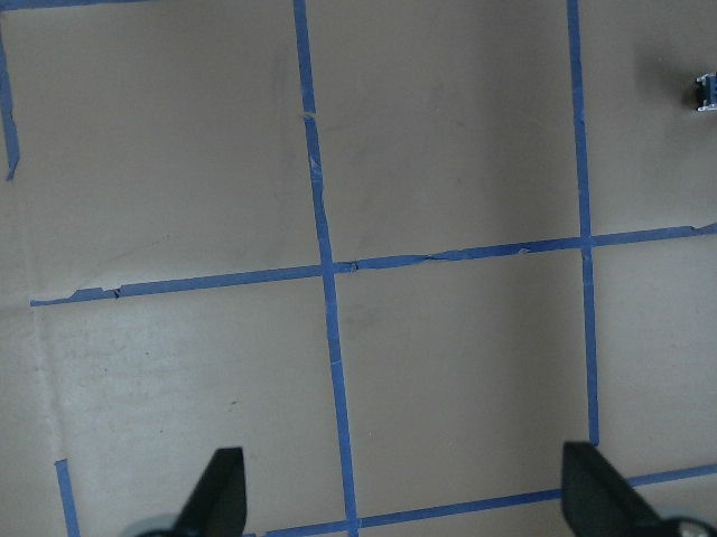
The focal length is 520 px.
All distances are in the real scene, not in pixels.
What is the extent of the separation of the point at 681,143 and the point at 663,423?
27.0cm

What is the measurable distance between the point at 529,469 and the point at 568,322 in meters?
0.15

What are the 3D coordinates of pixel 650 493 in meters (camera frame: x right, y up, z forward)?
(0.284, -0.228, 0.512)

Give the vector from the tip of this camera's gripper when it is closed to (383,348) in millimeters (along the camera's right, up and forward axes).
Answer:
(6, -16, 311)

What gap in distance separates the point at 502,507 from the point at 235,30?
496 millimetres

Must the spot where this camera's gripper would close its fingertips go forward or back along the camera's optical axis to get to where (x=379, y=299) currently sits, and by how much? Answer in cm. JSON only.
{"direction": "forward", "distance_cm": 30.6}

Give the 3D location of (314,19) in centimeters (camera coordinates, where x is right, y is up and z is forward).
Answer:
(-4.3, 20.7, 43.6)

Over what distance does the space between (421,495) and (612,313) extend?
0.815 ft

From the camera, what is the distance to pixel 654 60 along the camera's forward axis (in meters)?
0.47

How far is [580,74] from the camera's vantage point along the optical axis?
463mm

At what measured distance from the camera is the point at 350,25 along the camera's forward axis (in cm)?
43.9

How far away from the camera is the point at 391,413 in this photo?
0.48 m

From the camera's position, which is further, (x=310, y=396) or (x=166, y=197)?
(x=310, y=396)

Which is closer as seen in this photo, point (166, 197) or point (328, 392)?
point (166, 197)

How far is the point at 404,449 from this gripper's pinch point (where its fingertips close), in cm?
34.2

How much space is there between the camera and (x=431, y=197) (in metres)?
0.46

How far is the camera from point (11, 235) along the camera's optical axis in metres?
0.43

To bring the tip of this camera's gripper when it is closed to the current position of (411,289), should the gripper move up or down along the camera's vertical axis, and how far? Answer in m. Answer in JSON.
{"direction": "up", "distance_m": 0.038}

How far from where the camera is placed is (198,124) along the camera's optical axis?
0.43 metres

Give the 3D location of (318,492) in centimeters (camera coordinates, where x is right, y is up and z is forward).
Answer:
(-4.3, -21.0, 47.8)

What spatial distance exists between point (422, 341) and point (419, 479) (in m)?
0.13

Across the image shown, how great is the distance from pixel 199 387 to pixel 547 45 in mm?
431

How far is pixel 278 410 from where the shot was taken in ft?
1.53

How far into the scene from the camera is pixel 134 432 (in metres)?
0.46

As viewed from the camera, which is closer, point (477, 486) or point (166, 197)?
point (166, 197)
